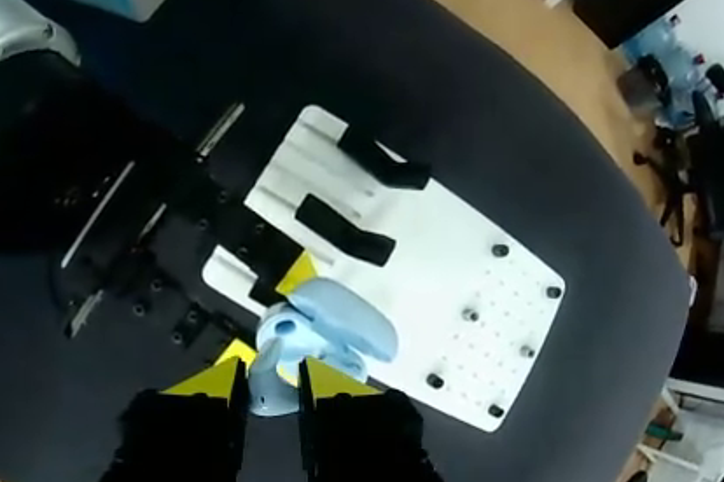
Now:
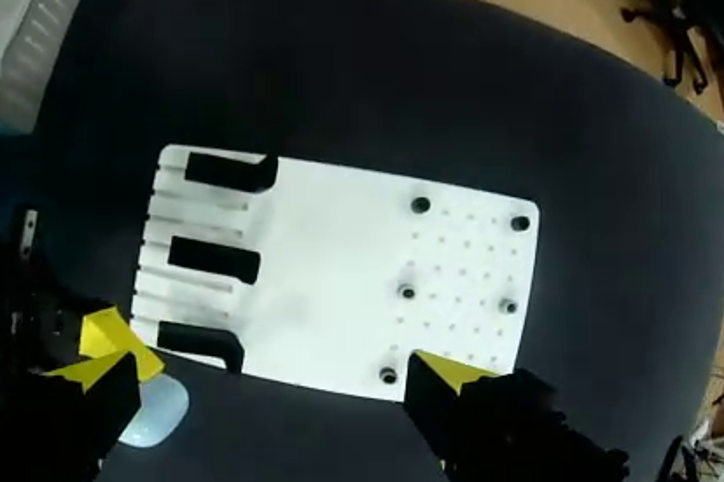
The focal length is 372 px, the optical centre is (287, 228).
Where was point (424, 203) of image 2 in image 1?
[504, 250]
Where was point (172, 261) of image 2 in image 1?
[299, 217]
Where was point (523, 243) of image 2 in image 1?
[549, 308]
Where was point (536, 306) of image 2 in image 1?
[541, 361]
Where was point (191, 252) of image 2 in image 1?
[322, 216]
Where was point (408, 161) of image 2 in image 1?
[498, 212]
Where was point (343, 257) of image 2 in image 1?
[434, 270]
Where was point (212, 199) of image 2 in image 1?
[343, 174]
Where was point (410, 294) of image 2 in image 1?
[471, 318]
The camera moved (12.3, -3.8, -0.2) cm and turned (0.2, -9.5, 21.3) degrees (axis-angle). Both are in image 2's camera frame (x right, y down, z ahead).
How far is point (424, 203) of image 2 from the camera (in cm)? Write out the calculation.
Same point in image 1: (504, 250)
Lens distortion: too large to triangulate
Depth: about 24.0 cm
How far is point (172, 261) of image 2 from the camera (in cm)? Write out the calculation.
Same point in image 1: (299, 217)
Lens distortion: small
Corrected for the turn = (299, 217) rotated by (-0.2, 9.5, -21.3) degrees = (355, 203)
Shift in x = 355 - 172 = 183 px
Pixels from centre = 355 - 287 = 68 px
Depth = (focal length * move right - pixels from centre * move ahead) / shift = (372 * 12.3 - 68 * (-0.2)) / 183 = (4575.6 - (-13.6)) / 183 = 4589.2 / 183 = 25.1 cm
